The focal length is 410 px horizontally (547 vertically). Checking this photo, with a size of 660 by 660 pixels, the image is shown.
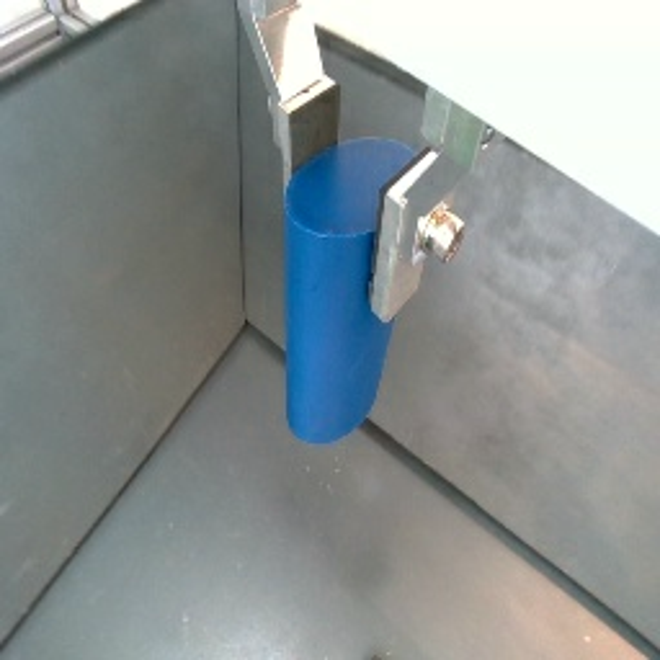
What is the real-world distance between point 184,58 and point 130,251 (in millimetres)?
136

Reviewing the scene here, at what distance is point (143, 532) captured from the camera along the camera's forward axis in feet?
1.01

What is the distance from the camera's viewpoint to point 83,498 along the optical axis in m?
0.30

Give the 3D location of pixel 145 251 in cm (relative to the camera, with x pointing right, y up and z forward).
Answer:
(-14.3, 5.0, 32.5)

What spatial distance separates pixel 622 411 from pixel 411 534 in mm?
167

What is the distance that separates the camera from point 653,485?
0.918 feet

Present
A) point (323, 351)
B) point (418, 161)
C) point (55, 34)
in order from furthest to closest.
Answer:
point (55, 34) > point (323, 351) > point (418, 161)

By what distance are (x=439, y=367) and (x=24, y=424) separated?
0.30 meters

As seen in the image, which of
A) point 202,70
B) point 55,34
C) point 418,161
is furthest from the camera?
point 55,34

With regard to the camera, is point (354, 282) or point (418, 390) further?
point (418, 390)

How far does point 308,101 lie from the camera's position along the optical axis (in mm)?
137

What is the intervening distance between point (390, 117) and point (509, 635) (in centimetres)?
31.6

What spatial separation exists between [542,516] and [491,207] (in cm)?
18.2

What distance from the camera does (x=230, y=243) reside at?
1.238ft

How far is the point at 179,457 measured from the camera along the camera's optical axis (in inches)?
13.21

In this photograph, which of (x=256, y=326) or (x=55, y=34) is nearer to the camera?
(x=256, y=326)

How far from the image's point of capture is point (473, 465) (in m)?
0.32

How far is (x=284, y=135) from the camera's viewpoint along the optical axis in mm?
139

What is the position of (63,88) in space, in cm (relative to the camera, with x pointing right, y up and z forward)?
(-18.6, 13.2, 28.7)

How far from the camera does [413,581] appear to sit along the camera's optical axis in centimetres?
30.4

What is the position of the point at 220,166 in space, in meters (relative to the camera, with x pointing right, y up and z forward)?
(-0.093, 0.114, 0.369)

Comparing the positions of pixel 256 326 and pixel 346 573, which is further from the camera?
pixel 256 326

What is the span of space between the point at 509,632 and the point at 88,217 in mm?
386
